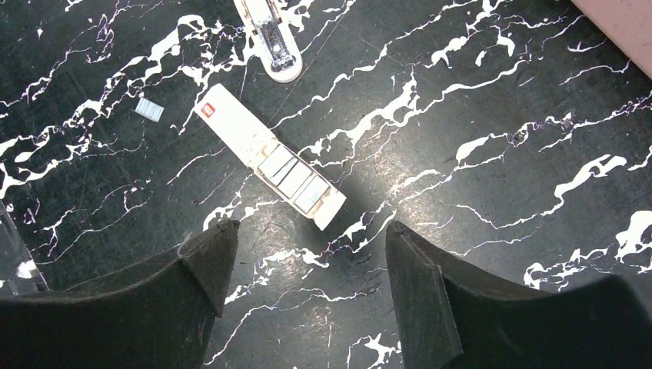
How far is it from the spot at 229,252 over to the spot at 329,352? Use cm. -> 15.2 centimetres
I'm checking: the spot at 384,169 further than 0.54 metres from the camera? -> Nope
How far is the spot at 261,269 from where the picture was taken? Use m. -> 0.251 metres
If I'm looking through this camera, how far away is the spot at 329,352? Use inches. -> 9.8 inches
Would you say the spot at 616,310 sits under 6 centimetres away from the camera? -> Yep
